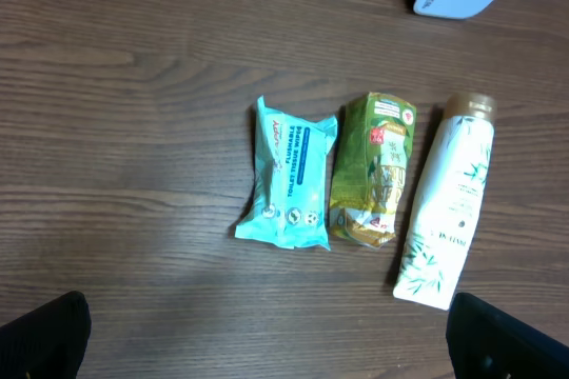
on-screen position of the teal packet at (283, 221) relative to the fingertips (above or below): Above.
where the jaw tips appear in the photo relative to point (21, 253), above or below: Below.
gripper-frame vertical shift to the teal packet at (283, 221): 75 millimetres down.
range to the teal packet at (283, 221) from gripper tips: 189 millimetres.
